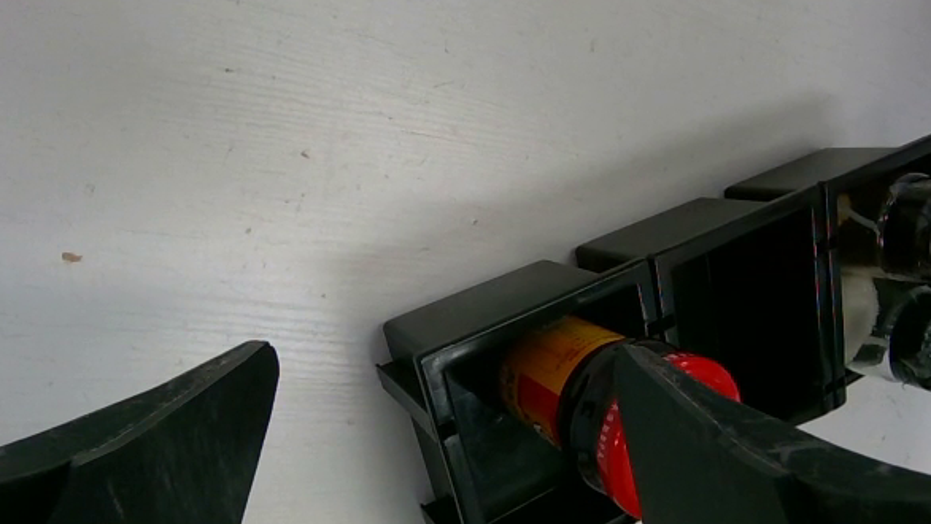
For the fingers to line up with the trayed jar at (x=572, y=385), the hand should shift 0.048 metres right.
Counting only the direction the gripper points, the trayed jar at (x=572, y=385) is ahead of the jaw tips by 0.046 metres.
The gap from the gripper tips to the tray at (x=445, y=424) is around 0.113 metres.
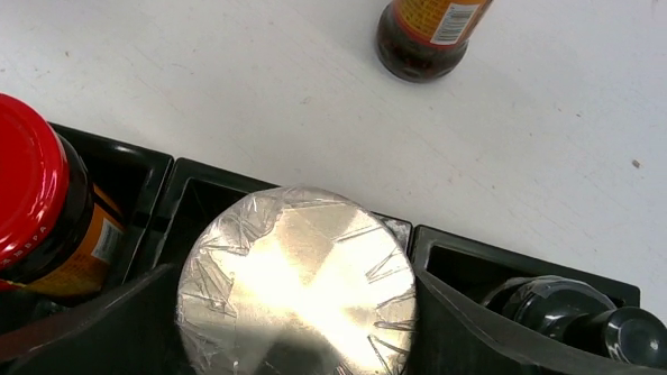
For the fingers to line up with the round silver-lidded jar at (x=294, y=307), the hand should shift 0.003 metres right.
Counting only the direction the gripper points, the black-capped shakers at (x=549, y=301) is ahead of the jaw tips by 0.006 metres.
